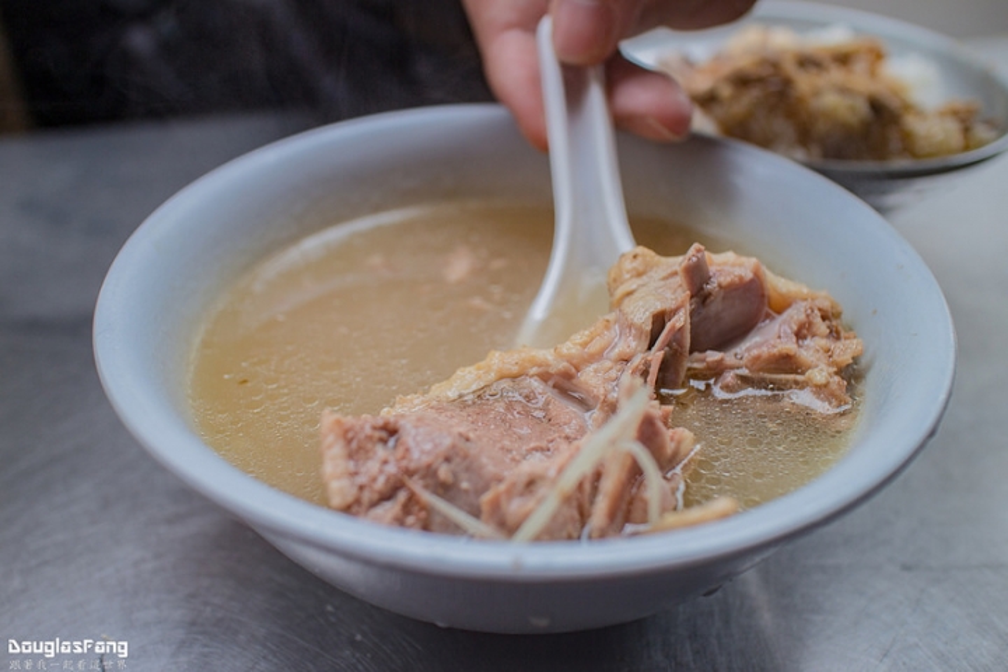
1. Okay, the white plastic spoon versus the duck meat piece at column 570, row 405: which one's closer to the camera?
the duck meat piece
2. Let me know the depth of pixel column 492, row 398.
approximately 0.230 meters
3. Looking at this photo, what's the depth of pixel column 753, row 298?
approximately 0.248 meters
